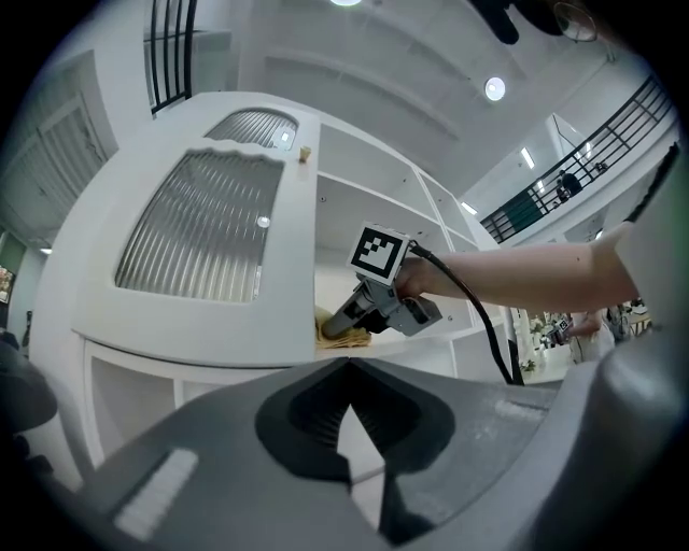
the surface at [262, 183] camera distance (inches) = 8.1
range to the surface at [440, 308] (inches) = 16.5
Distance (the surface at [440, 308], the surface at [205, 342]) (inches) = 19.7
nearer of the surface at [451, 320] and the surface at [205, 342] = surface at [205, 342]
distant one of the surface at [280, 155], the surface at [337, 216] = surface at [337, 216]
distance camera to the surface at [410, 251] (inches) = 8.3
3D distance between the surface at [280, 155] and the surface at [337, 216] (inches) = 7.6
